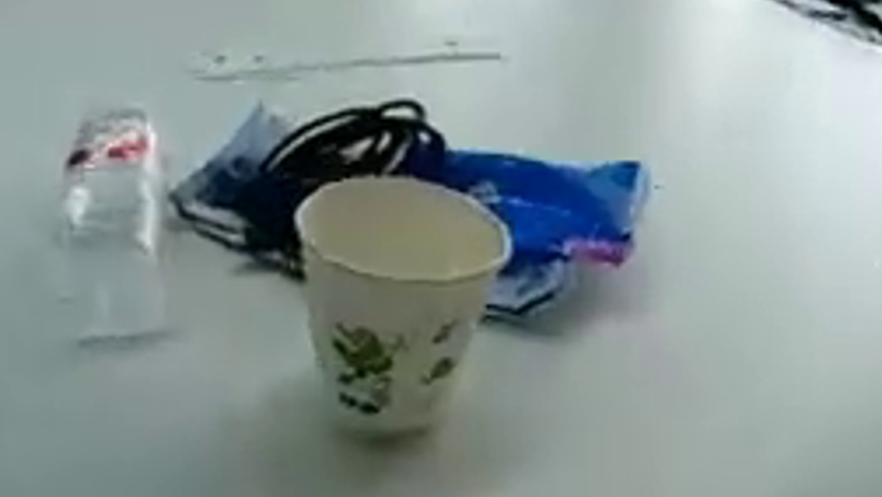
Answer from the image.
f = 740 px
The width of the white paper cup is 0.060 meters.
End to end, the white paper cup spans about 0.096 meters.
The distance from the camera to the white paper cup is 0.289 meters.
